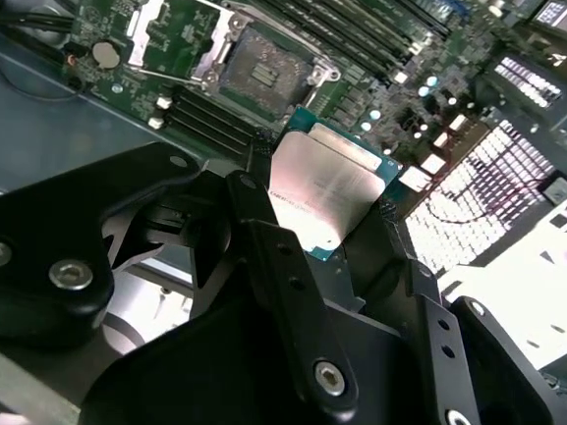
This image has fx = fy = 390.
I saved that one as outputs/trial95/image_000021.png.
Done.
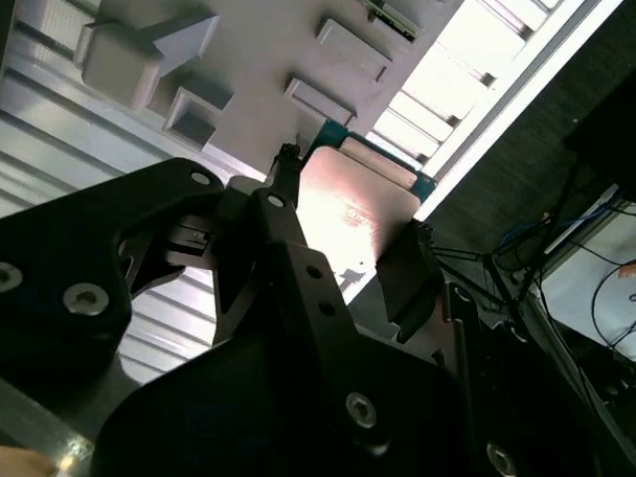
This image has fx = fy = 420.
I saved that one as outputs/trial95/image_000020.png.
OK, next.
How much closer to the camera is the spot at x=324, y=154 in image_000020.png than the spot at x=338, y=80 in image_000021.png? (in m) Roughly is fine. 0.18
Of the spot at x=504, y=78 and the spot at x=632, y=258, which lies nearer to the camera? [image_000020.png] spot at x=504, y=78
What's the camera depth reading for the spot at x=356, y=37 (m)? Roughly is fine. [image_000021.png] 0.29
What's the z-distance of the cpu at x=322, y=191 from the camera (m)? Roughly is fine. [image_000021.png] 0.14
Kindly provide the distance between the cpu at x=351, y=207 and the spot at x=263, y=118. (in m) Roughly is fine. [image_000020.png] 0.22
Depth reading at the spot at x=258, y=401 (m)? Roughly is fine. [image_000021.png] 0.06
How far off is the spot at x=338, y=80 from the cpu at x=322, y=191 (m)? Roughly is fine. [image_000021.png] 0.19
